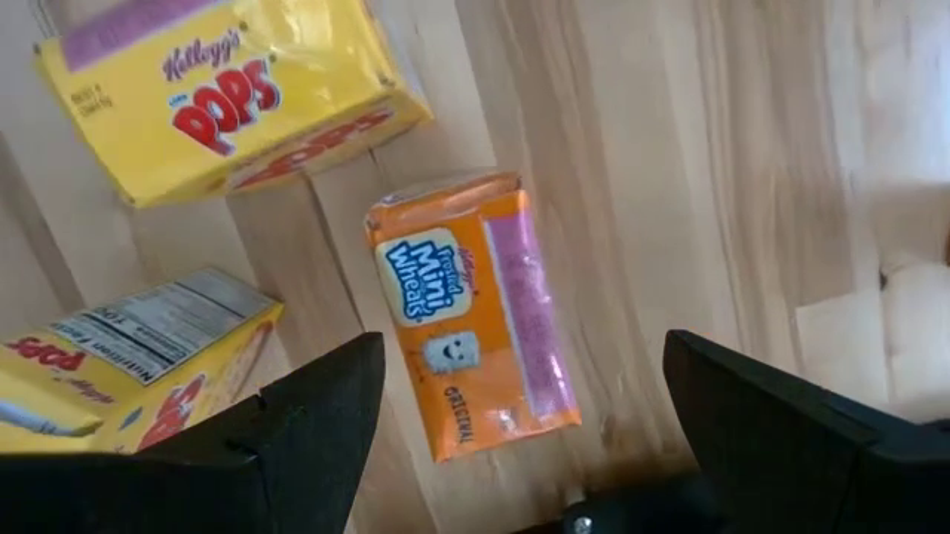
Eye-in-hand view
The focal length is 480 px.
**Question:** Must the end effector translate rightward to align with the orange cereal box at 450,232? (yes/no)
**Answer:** no

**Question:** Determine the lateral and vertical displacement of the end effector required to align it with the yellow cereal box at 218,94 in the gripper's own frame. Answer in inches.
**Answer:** left by 2.7in, then up by 2.1in

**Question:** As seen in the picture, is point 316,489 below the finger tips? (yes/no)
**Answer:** yes

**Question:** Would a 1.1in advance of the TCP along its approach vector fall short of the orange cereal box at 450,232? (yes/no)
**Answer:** no

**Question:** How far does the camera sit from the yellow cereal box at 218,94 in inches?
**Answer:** 4.1in

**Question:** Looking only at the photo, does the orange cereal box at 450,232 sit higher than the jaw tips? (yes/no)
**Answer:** yes

